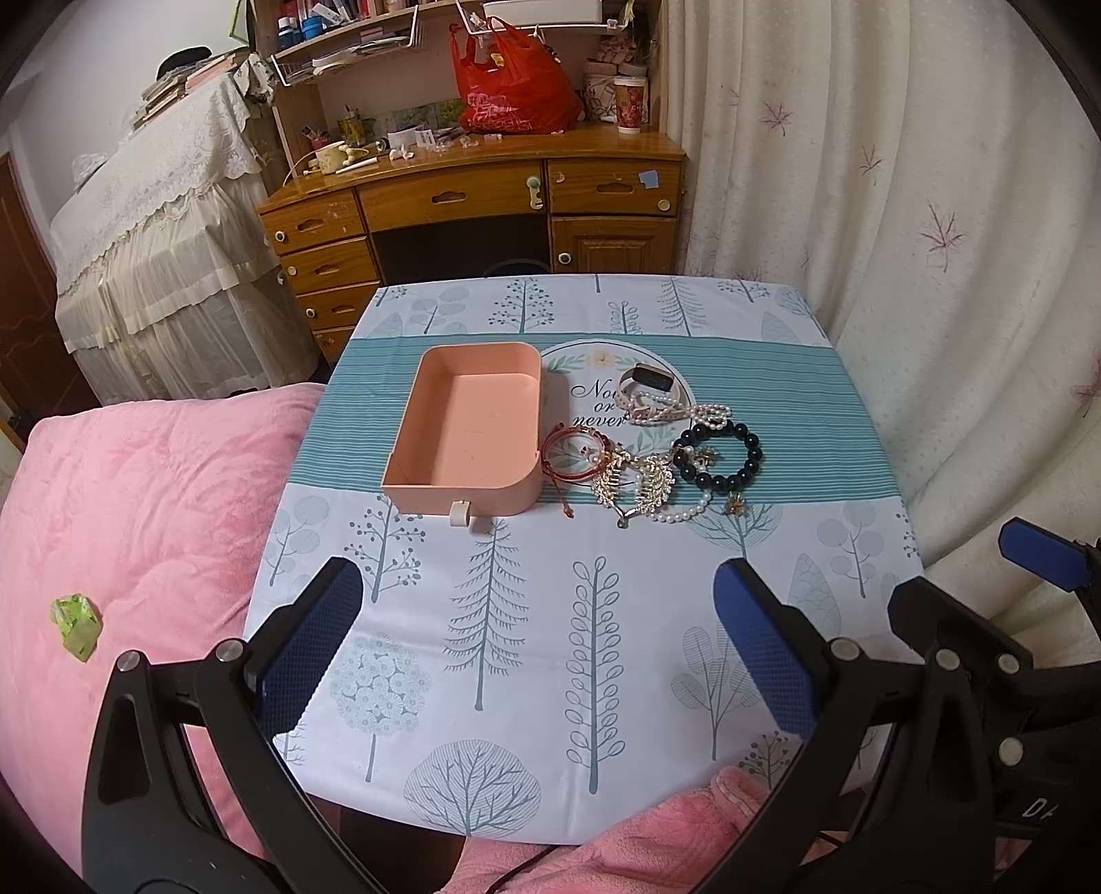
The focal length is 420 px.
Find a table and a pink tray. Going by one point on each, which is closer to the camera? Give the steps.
Table: pixel (792, 551), depth ≈ 32.2 cm
Pink tray: pixel (475, 434), depth ≈ 42.7 cm
Comparison: 32.2 < 42.7
Closer to the camera: table
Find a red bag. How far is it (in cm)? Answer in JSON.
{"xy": [513, 90], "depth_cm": 82.8}
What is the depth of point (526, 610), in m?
0.317
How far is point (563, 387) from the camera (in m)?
0.459
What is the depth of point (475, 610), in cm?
31.9
